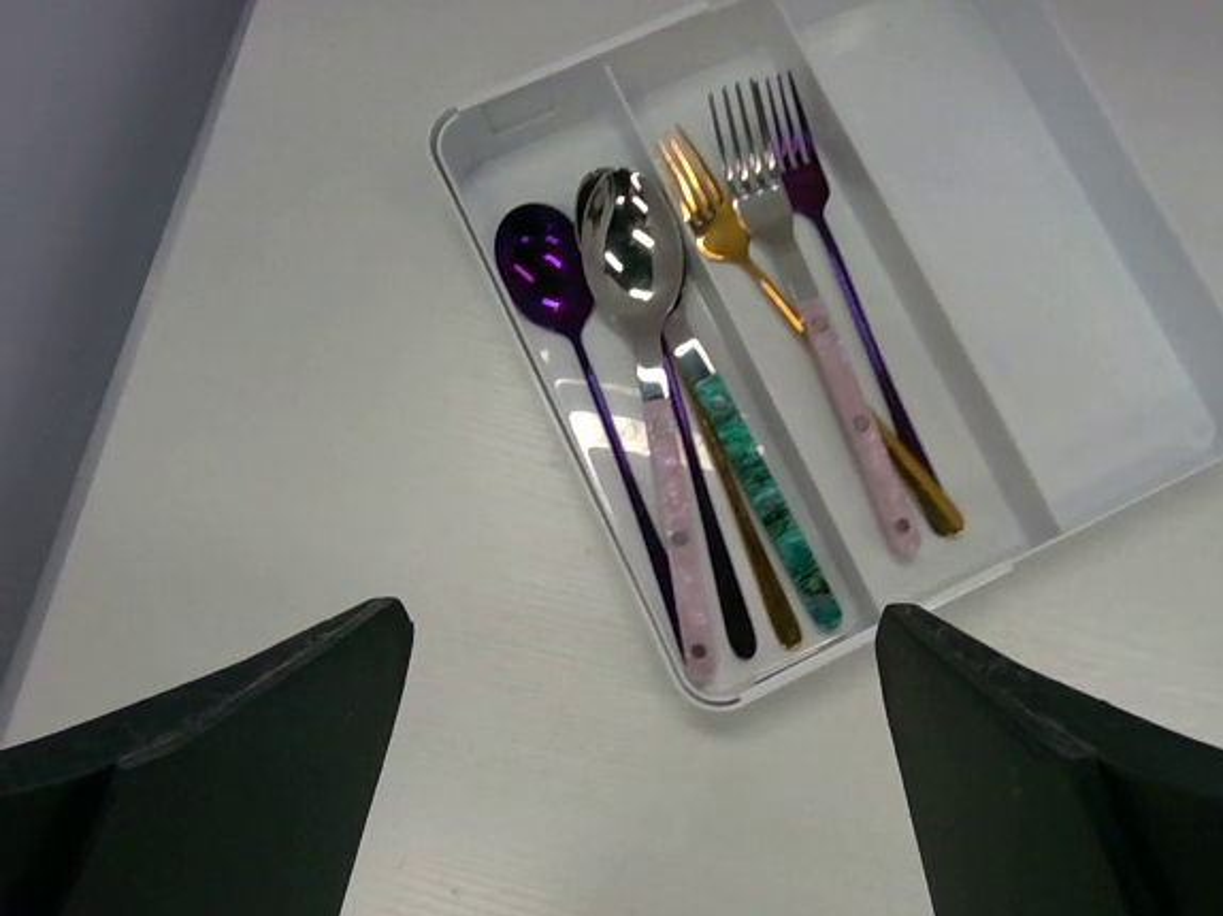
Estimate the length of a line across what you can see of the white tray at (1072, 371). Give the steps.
Actual size ≈ 26.8 cm
Opposite edges: (561, 425), (1130, 160)
Size in the image = √((1130 - 561)² + (425 - 160)²) = 628 px
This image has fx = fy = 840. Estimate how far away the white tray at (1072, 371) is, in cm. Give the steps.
Distance from the camera = focal length · actual size / size in the image = 840 · 26.8 / 628 = 35.8 cm
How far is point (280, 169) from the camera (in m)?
0.382
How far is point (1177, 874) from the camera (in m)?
0.062
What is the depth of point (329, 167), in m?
0.382
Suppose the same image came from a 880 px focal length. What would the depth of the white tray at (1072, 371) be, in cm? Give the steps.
Distance from the camera = focal length · actual size / size in the image = 880 · 26.8 / 628 = 37.6 cm
